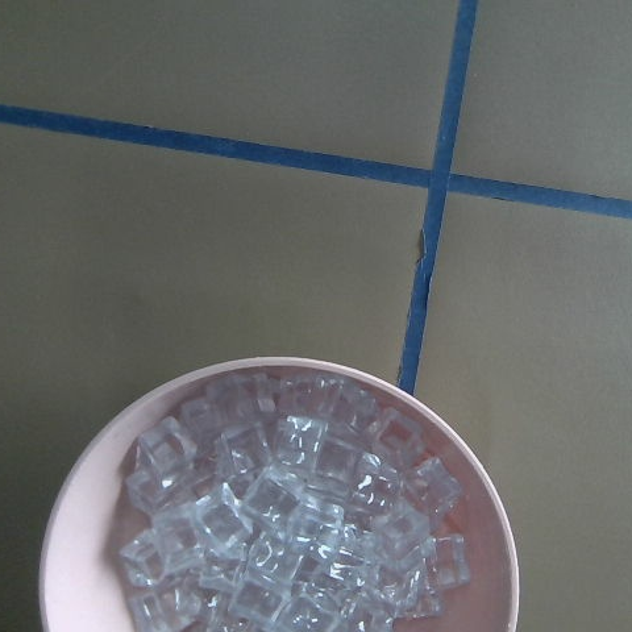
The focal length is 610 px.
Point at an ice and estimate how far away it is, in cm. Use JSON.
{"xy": [141, 553], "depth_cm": 29.9}
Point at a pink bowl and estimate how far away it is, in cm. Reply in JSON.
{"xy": [82, 598], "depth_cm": 27.6}
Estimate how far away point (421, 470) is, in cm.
29.6
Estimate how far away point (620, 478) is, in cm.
35.4
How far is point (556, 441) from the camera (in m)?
0.35
